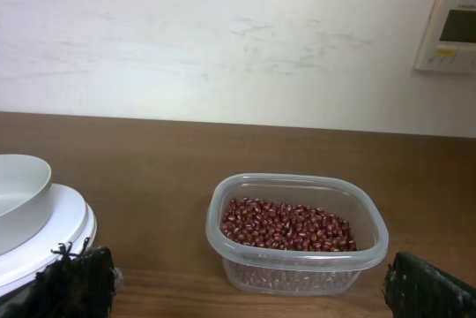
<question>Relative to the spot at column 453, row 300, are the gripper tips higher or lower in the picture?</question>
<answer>Higher</answer>
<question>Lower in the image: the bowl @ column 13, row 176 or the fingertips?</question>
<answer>The fingertips</answer>
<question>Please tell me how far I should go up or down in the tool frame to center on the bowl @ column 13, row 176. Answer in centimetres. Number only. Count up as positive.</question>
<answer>-7.0</answer>
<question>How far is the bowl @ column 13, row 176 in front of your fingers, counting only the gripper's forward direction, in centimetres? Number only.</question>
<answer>19.1</answer>
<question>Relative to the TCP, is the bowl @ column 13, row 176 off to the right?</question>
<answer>No</answer>
